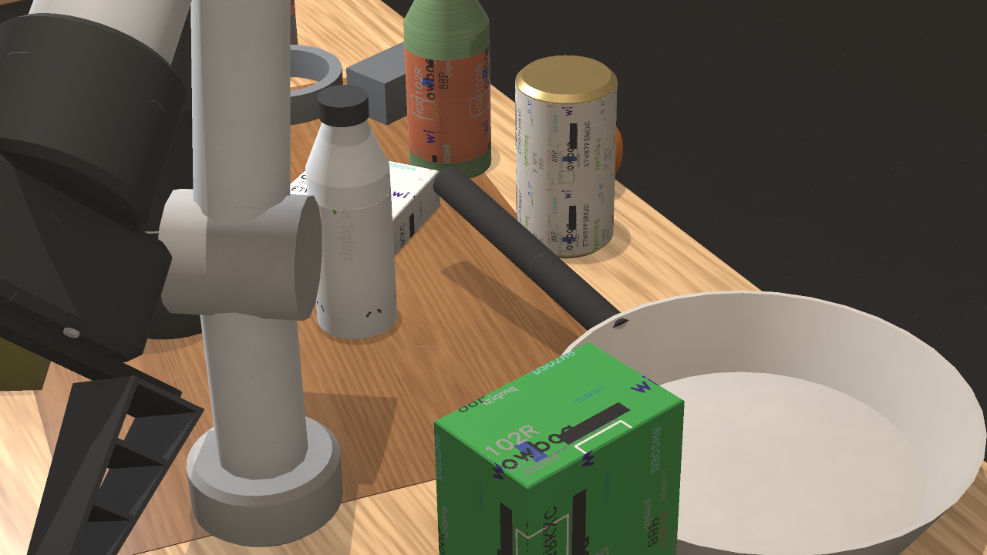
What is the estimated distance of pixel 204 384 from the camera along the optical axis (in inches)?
42.19

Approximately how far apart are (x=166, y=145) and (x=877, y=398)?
577 millimetres

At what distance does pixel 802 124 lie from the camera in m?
2.89

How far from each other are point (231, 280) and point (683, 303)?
1.028 ft

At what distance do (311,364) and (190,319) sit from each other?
0.09 meters

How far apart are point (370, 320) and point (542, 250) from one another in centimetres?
11.7

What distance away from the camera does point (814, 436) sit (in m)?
1.01

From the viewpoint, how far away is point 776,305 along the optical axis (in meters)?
1.06

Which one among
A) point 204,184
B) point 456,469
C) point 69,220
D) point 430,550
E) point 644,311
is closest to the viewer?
point 69,220

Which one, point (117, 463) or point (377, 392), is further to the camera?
point (377, 392)

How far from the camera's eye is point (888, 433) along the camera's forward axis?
1.01 metres

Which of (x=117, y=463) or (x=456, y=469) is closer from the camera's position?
(x=117, y=463)

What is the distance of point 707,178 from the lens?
2.75m

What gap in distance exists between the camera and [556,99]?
1.12m

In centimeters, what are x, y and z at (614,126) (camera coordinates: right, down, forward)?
(7.8, -9.9, 115.4)

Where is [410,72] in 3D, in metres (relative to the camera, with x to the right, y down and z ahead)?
(-0.058, -0.145, 1.248)

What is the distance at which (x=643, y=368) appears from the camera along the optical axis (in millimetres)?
1052
